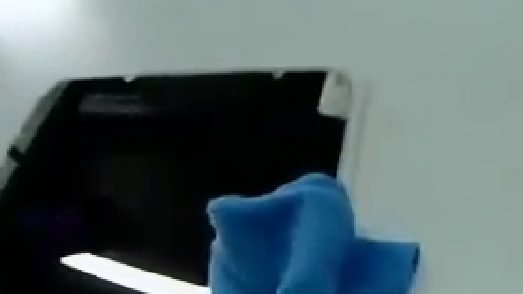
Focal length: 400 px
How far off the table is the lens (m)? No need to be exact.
0.14 metres.
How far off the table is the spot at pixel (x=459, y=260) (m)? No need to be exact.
0.00 metres.
